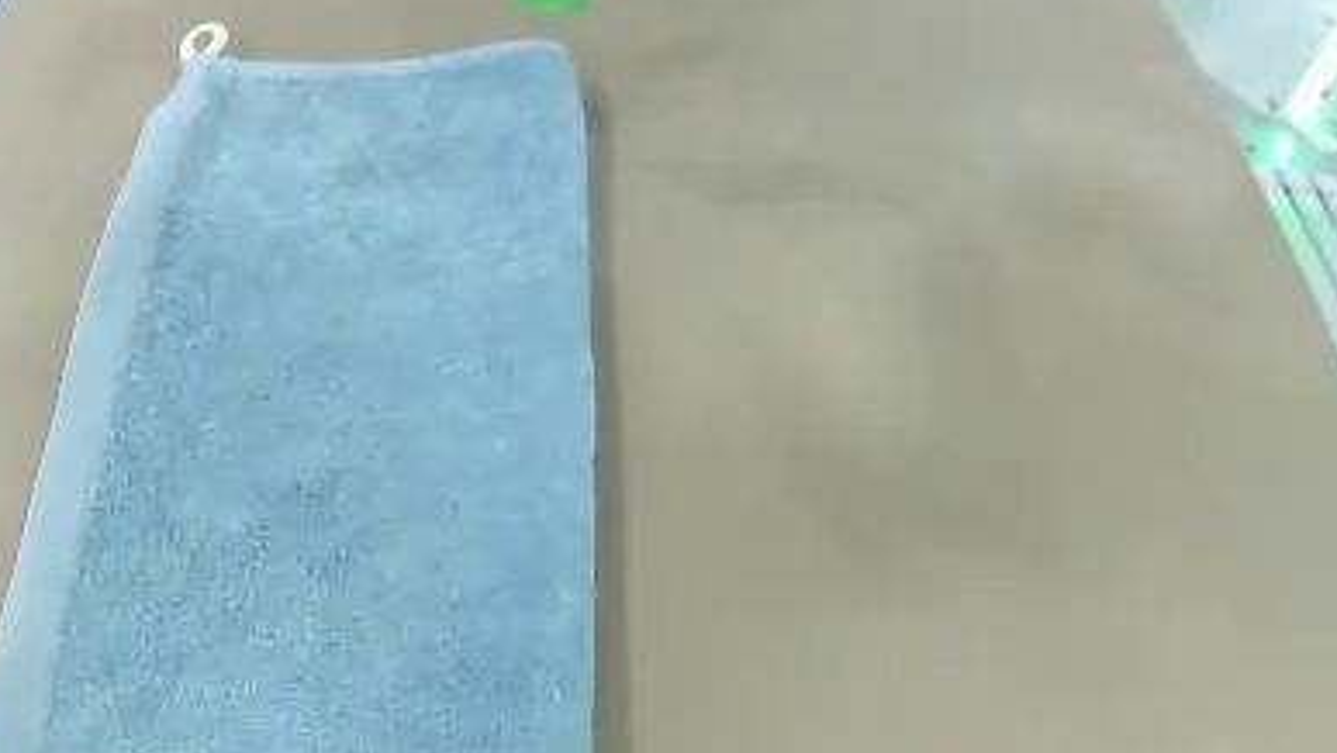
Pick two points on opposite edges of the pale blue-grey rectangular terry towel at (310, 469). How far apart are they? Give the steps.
Actual span: about 18.0 cm
Edges: (43, 469), (592, 469)
Span in pixels = 592 - 43 = 549 px
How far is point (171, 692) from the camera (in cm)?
35.2
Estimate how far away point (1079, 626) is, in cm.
36.5
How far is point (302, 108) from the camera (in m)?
0.495
